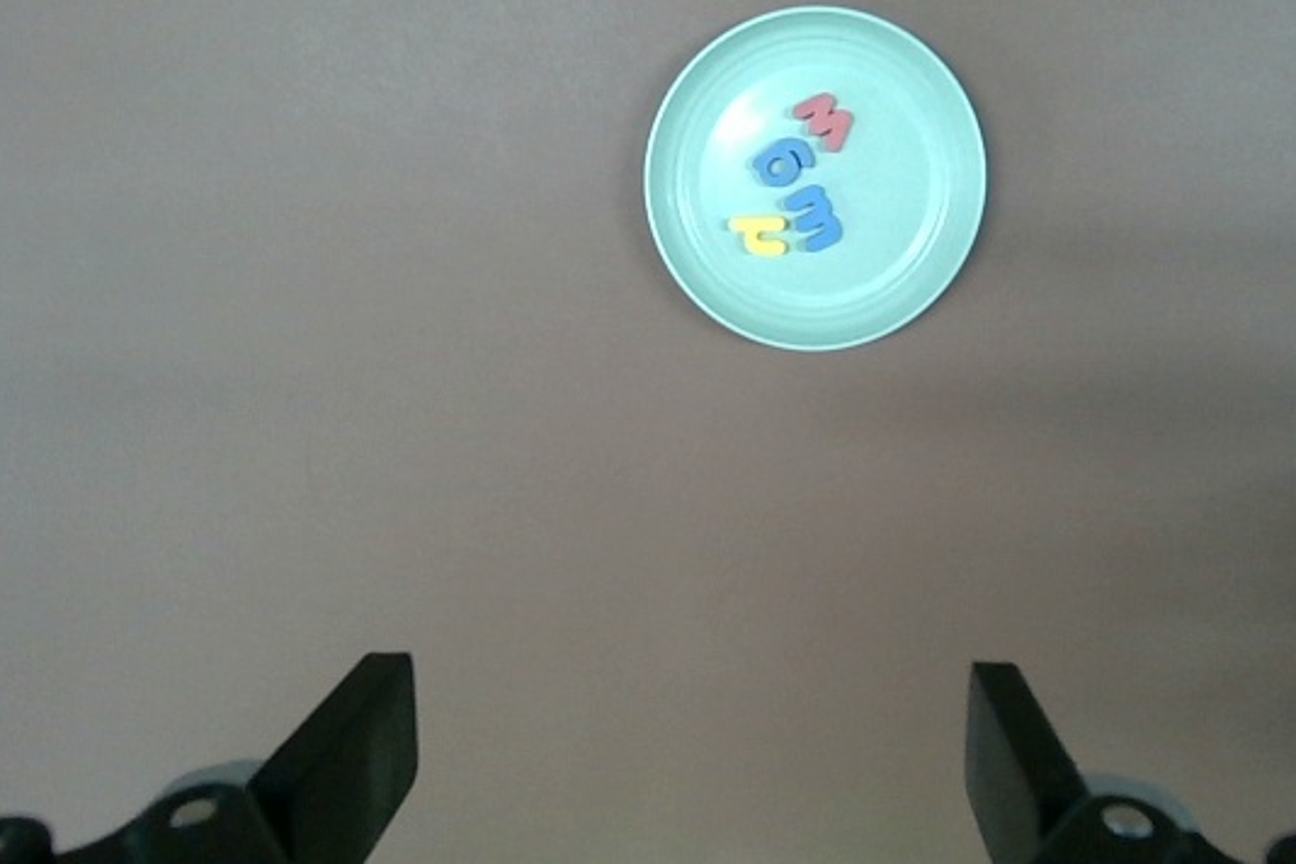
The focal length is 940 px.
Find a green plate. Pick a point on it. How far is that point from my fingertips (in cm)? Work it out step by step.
Where the fingertips would meet: pixel (693, 708), depth ≈ 16.4 cm
Green plate: pixel (700, 248), depth ≈ 58.0 cm
Forward = object depth - fingertip depth = 58.0 - 16.4 = 41.6 cm
Right of the fingertips ≈ -2.2 cm
Down from the fingertips ≈ -12.6 cm
Total distance = sqrt(forward^2 + right^2 + down^2) = sqrt(41.6^2 + (-2.2)^2 + (-12.6)^2) = 43.5 cm
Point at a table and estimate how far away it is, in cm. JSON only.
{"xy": [692, 697], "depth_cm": 65.4}
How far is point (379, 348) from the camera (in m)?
0.61
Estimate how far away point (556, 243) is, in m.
0.59
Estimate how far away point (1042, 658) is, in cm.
63.6
